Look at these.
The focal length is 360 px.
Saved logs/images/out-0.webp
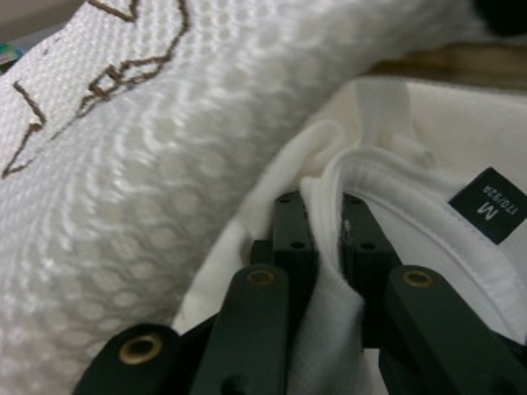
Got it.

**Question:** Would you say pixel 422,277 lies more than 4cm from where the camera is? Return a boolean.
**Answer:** True

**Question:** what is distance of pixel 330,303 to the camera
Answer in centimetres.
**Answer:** 7.7cm

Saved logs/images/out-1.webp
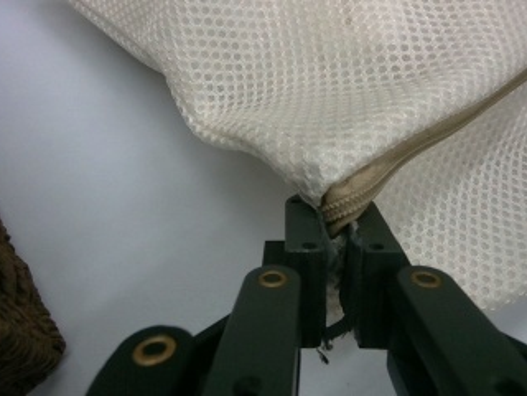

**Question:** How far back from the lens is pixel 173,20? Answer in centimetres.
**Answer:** 14.3cm

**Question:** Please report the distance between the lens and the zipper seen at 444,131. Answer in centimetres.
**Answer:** 10.5cm

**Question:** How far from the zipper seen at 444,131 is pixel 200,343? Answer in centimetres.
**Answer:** 9.1cm

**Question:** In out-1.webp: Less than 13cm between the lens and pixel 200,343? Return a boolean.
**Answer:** True

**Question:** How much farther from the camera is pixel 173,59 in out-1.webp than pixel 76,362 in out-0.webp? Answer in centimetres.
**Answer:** 6.8cm

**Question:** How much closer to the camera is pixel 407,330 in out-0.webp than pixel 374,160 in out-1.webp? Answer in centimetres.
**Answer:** 2.9cm

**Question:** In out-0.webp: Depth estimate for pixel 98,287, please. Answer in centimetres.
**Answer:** 6.5cm

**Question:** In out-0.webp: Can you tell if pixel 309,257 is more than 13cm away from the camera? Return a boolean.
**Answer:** False

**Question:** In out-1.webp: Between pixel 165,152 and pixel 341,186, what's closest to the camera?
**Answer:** Pixel 341,186

